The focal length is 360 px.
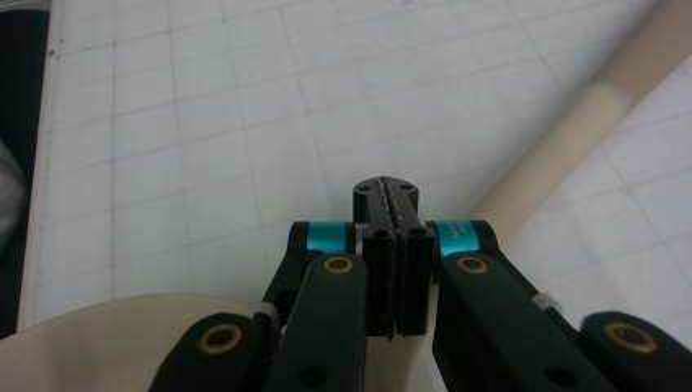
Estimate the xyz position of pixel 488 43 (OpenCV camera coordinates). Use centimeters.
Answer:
(5.8, -6.1, 14.2)

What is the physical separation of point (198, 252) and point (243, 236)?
0.59 inches

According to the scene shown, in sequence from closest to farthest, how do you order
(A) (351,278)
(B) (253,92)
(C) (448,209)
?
(A) (351,278)
(C) (448,209)
(B) (253,92)

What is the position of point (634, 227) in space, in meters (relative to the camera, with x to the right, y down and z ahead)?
(0.090, 0.010, 0.110)

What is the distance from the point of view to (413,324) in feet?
0.250

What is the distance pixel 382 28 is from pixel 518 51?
0.180 ft

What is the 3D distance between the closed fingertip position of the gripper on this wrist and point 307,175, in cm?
2.7

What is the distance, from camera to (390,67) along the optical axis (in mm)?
139

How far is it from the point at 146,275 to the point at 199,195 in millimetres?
30

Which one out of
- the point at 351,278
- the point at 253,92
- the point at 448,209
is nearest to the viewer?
the point at 351,278

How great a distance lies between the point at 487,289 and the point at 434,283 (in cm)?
1.7

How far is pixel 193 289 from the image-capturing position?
107 millimetres

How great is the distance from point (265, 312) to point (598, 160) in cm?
11.9

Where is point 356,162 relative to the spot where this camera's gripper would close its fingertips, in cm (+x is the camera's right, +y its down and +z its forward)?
(-0.5, -1.8, 1.0)

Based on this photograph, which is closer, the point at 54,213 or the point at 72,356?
the point at 72,356

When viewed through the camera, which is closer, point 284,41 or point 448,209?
point 448,209

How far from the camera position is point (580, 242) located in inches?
4.27

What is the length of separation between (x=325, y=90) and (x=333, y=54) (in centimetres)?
1.8

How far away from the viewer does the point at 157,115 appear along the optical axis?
13.4cm

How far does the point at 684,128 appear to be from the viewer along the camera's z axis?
124 millimetres

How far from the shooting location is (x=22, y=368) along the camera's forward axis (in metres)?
0.081

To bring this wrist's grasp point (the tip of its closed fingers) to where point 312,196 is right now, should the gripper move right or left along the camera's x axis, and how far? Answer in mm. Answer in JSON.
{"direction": "left", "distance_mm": 20}

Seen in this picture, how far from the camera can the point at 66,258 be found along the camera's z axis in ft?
0.369

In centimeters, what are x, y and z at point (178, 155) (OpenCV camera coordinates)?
(-6.0, -1.4, 12.6)

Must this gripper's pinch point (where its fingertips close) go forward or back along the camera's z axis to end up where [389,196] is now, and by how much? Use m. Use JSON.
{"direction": "back", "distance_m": 0.024}

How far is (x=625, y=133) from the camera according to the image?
0.124 m
